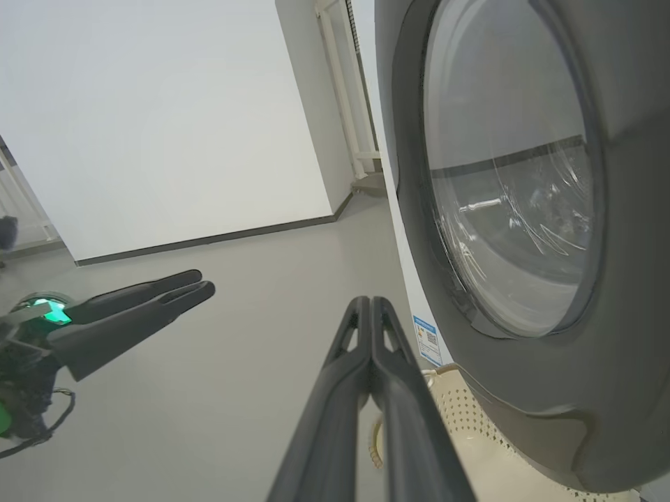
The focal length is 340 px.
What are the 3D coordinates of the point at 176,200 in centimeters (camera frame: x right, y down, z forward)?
(-76.8, -24.6, 171.0)

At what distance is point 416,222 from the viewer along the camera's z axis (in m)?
0.481

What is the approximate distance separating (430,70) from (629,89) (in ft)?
1.092

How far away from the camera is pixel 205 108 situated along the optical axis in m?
1.487

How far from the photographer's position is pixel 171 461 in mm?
643

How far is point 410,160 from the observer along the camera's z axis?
1.509 feet

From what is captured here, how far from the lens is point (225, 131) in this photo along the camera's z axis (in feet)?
4.984

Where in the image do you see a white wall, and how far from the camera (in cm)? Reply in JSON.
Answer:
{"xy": [158, 125], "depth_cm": 155.5}

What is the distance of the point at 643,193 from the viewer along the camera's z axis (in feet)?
0.349

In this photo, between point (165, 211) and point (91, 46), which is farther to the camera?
point (165, 211)

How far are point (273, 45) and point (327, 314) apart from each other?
1.072 metres

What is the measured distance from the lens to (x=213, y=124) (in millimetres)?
1519

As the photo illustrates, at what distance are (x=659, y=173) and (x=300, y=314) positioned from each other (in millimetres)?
915

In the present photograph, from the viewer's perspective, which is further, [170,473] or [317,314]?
[317,314]

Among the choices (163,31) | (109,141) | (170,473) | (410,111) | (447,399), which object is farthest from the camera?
(109,141)

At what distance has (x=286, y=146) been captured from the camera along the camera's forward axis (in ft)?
4.915

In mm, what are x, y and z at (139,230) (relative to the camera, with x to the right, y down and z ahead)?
(-999, -105, 1807)

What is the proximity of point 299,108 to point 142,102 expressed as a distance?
69.9 centimetres
